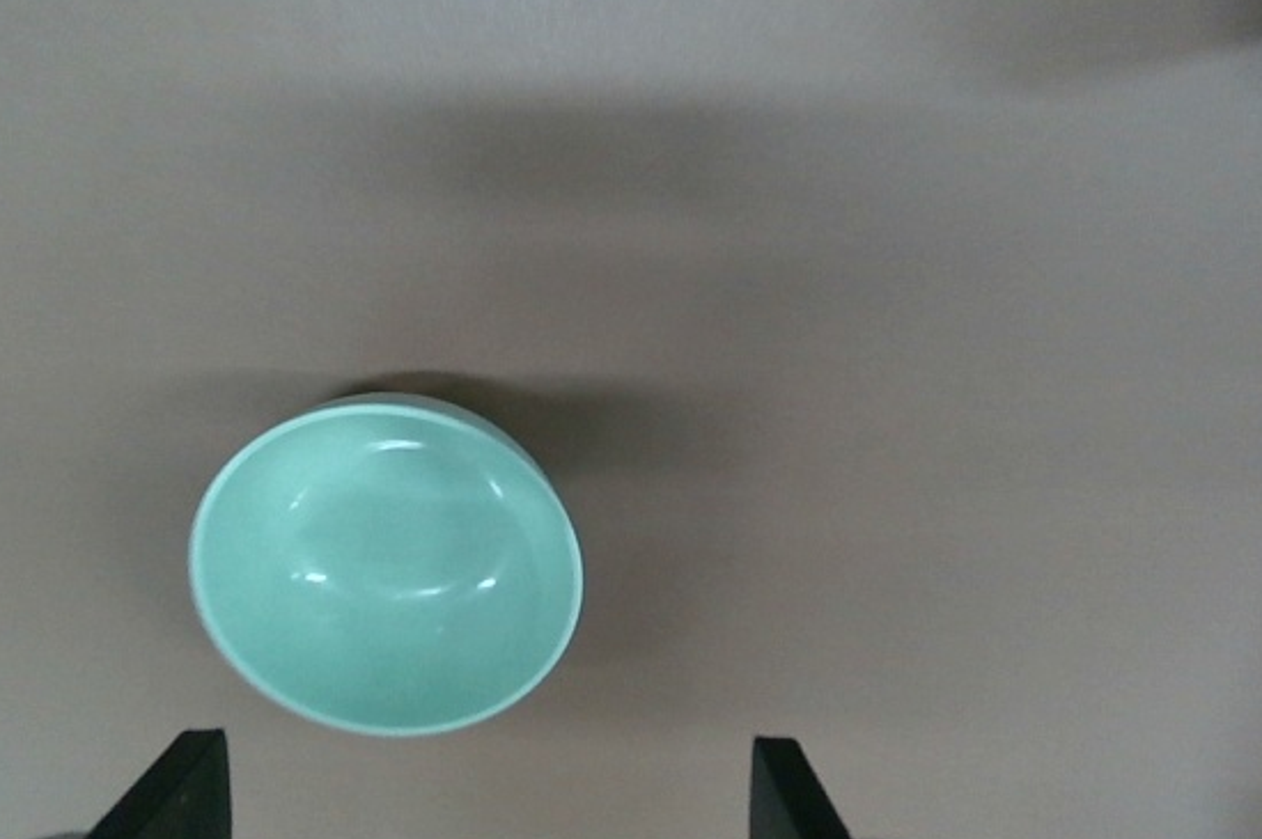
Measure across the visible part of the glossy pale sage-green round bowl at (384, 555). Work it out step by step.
True size ≈ 12.9 cm
Edges: (308, 414), (464, 725)
Size in the image = sqrt((464 - 308)^2 + (725 - 414)^2) = 348 px
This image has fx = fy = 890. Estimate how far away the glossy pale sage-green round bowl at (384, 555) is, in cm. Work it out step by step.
Depth = focal length * true size / size in the image = 890 * 12.9 / 348 = 33.0 cm
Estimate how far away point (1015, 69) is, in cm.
28.5
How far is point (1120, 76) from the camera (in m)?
0.286
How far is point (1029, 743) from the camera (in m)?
0.402
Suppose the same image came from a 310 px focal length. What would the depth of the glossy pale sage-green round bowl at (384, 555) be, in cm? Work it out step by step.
Depth = focal length * true size / size in the image = 310 * 12.9 / 348 = 11.5 cm
